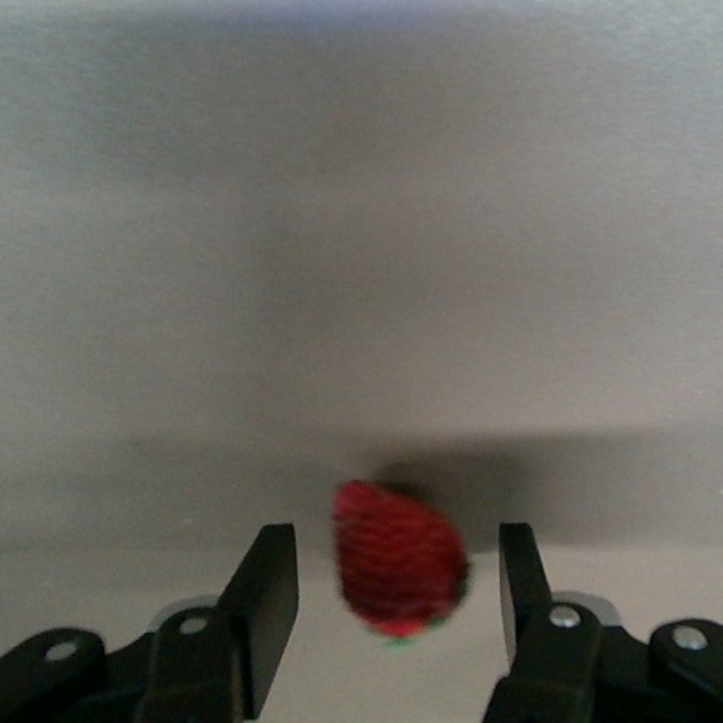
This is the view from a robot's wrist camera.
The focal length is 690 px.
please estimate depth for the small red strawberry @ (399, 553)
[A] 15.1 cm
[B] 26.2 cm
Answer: A
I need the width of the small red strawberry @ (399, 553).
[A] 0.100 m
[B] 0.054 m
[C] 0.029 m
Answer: C
